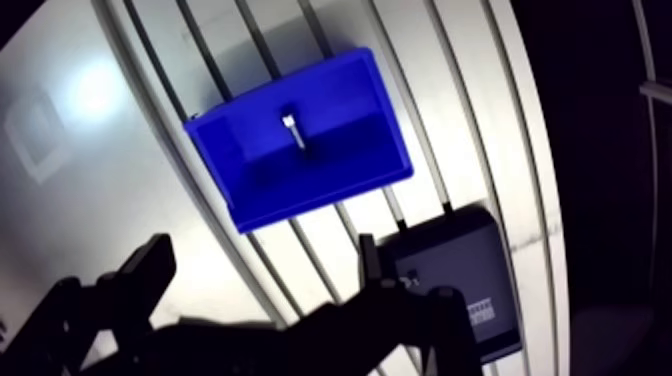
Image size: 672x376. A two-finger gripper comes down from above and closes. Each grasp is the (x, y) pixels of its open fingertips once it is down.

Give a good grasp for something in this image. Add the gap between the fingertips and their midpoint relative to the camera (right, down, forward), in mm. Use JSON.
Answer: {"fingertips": [[292, 160], [332, 215]], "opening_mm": 61, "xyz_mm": [-16, -8, 325]}

